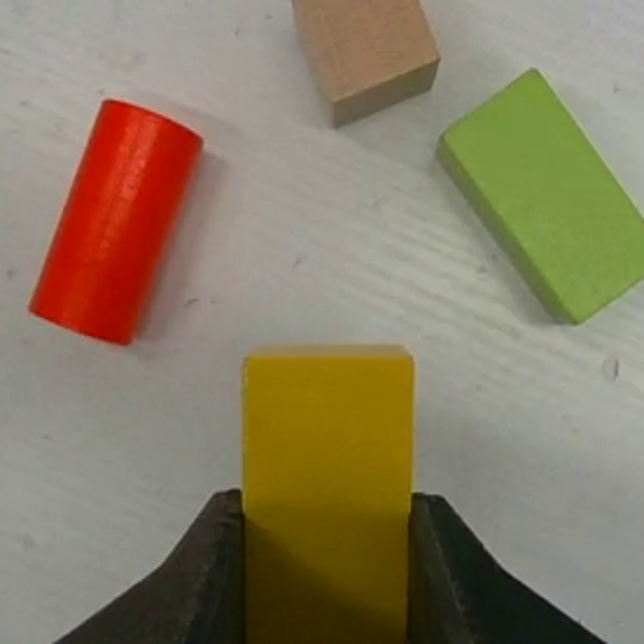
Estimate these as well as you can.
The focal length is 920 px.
**Question:** Measure how far the red cylinder at 94,290 and the long yellow block at 327,409 are from each other. Report lengths in cm.
**Answer:** 8.4 centimeters

**Question:** Edge to edge, how wide is the red cylinder? Report lengths in cm.
**Answer:** 2.2 centimeters

**Question:** Say the depth of the red cylinder. Report lengths in cm.
**Answer:** 19.2 centimeters

**Question:** What is the longest dimension of the red cylinder? Report lengths in cm.
**Answer:** 4.8 centimeters

